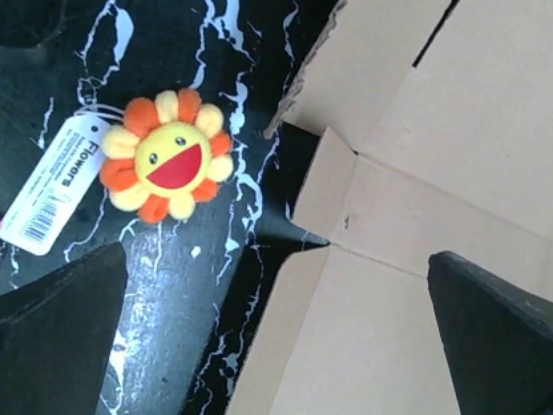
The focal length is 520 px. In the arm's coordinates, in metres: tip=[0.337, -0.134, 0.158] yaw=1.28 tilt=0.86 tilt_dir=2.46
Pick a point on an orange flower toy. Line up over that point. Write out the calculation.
Orange flower toy: pixel (168, 161)
Going straight down, the gripper lands at: (177, 206)
Gap right in the image ≈ -0.007 m
Gap up in the image ≈ 0.024 m
Image right, in the arm's axes = (cos(yaw), sin(yaw)) = (cos(1.28), sin(1.28)) = (0.287, 0.958)
Image up, in the arm's axes = (-sin(yaw), cos(yaw)) = (-0.958, 0.287)
Move = gap right * image right + gap up * image up = -0.007 * (0.287, 0.958) + 0.024 * (-0.958, 0.287) = (-0.025, 0.000) m
New position = tip + move = (0.337, -0.134) + (-0.025, 0.000) = (0.312, -0.134) m
Distance to move = sqrt((-0.025)^2 + 0.000^2) = 0.025 m
Already lined up (within 0.02 m)? 0.025 >= 0.02, so no
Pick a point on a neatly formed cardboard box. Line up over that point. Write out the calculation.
Neatly formed cardboard box: pixel (501, 84)
Going straight down, the gripper lands at: (177, 206)
Gap right in the image ≈ 0.203 m
Gap up in the image ≈ 0.072 m
Image right, in the arm's axes = (cos(yaw), sin(yaw)) = (cos(1.28), sin(1.28)) = (0.287, 0.958)
Image up, in the arm's axes = (-sin(yaw), cos(yaw)) = (-0.958, 0.287)
Move = gap right * image right + gap up * image up = 0.203 * (0.287, 0.958) + 0.072 * (-0.958, 0.287) = (-0.011, 0.215) m
New position = tip + move = (0.337, -0.134) + (-0.011, 0.215) = (0.326, 0.081) m
Distance to move = sqrt((-0.011)^2 + 0.215^2) = 0.215 m
Already lined up (within 0.02 m)? 0.215 >= 0.02, so no
